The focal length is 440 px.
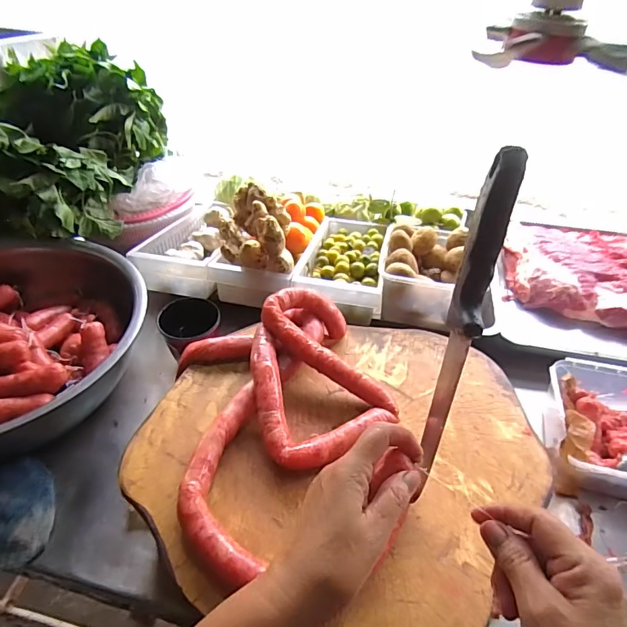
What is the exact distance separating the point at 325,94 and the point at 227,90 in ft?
1.980

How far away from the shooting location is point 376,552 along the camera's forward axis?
27.8 centimetres

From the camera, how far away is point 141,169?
0.757 m

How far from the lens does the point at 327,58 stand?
95.73 inches

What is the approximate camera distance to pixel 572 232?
0.880 meters

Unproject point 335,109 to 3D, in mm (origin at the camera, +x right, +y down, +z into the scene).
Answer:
(132, -1229, 2622)

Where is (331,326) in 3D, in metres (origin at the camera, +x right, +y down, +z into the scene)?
(0.023, 0.017, 0.564)

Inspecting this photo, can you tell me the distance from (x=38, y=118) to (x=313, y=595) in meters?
0.790

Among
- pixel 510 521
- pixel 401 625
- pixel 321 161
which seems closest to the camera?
pixel 510 521

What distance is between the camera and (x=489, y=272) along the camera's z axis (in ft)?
1.050

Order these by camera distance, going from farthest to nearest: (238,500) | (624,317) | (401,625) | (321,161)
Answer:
(321,161), (624,317), (238,500), (401,625)

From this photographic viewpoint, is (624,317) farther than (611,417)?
Yes

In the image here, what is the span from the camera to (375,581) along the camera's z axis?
365 mm

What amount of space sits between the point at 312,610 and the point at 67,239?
0.650 metres

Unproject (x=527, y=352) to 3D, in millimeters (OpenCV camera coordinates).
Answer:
(308, 56, 626)

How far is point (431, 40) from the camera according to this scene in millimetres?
2462

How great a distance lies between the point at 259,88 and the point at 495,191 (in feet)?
7.894

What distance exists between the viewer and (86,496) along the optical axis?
510mm

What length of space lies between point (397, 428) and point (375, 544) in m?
0.083

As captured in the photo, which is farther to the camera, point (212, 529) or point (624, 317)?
point (624, 317)

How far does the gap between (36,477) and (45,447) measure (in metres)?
0.041

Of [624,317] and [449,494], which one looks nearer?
[449,494]

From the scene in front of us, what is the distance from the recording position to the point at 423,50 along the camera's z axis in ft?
8.180
